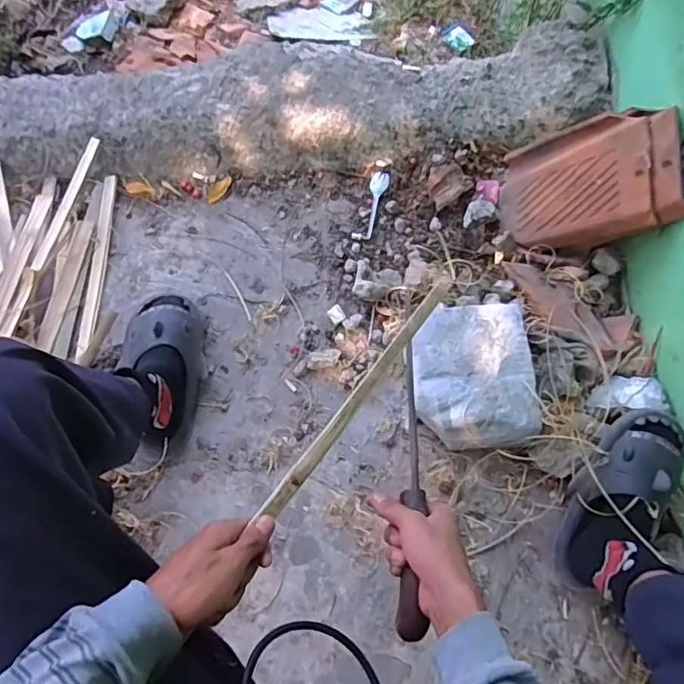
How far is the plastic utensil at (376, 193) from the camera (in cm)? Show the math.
Opposite edges: (384, 170), (359, 240)
Actual size ≈ 15.0 cm
Apparent size = √((384 - 359)² + (240 - 170)²) = 74 px
Focal length ≈ 550 px
Distance from the camera = focal length × actual size / apparent size = 550 × 15.0 / 74 = 111.5 cm
